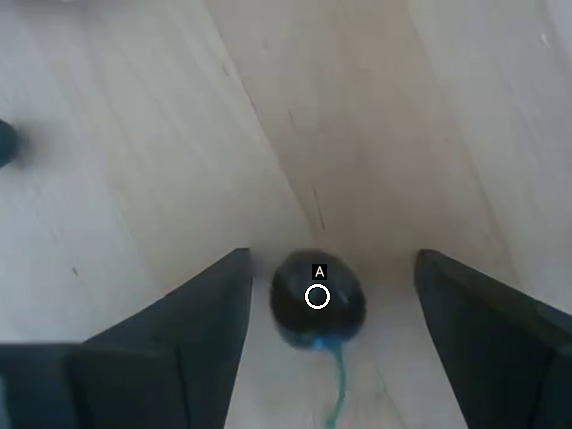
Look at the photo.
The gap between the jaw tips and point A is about one centimetre.
